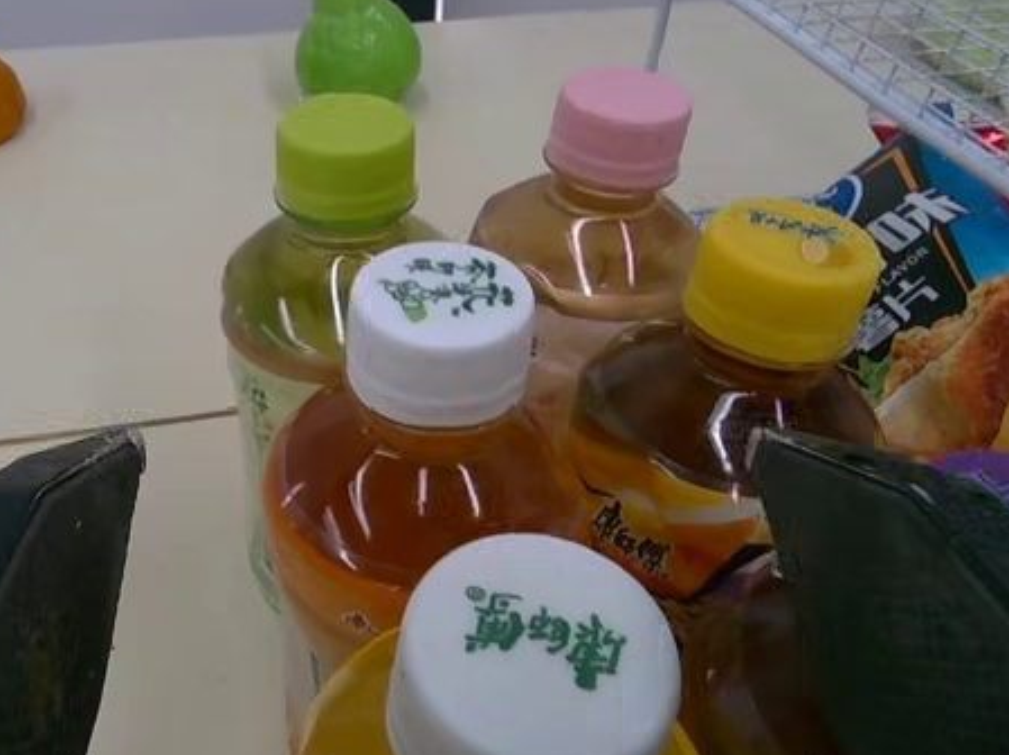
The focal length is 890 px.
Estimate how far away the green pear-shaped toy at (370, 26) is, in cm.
50.9
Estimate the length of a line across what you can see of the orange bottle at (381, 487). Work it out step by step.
True size ≈ 5.5 cm
Edge pixels: (265, 501), (567, 465)
Apparent size = √((567 - 265)² + (501 - 465)²) = 304 px
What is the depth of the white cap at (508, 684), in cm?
8.2
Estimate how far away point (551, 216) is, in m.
0.21
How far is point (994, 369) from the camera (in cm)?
22.5
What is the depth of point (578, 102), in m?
0.19
